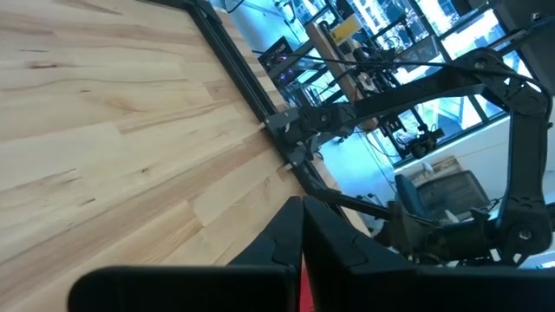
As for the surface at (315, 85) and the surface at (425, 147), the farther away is the surface at (315, 85).
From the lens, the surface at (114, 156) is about 32.8 centimeters away.
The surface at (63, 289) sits 23.5 centimeters from the camera.
